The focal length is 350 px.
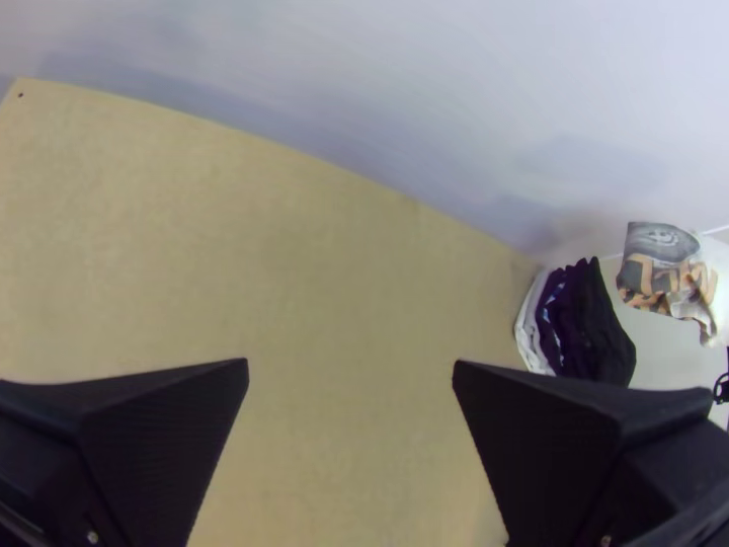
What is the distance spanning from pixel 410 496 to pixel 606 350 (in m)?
0.480

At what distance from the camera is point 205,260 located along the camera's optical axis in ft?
1.091

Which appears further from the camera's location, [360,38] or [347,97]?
[347,97]

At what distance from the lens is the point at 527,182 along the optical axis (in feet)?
2.216

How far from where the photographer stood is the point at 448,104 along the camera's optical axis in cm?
49.0

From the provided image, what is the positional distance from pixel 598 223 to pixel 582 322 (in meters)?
0.429

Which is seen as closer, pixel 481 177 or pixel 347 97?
pixel 347 97

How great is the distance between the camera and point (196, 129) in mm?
350

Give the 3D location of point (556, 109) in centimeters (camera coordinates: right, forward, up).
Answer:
(31.5, 46.2, 26.6)

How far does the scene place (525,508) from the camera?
6.2 centimetres

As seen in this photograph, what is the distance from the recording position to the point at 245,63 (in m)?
0.409

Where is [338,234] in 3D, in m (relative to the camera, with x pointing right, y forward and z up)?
(-0.033, 0.442, 0.050)

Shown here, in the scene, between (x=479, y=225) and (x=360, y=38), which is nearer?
(x=360, y=38)

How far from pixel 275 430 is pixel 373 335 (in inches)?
6.74

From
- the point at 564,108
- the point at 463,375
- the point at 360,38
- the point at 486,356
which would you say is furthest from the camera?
the point at 486,356

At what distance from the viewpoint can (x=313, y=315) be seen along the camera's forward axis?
39.6 centimetres

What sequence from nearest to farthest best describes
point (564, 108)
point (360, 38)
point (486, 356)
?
point (360, 38)
point (564, 108)
point (486, 356)

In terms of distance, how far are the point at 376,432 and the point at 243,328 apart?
214 millimetres

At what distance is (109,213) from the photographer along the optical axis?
0.277m

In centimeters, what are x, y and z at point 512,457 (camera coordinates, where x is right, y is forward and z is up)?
(3.7, 7.2, -4.5)

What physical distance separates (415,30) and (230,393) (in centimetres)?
44.9

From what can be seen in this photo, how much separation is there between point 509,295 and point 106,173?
69.5 cm

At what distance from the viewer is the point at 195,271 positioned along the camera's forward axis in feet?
1.063
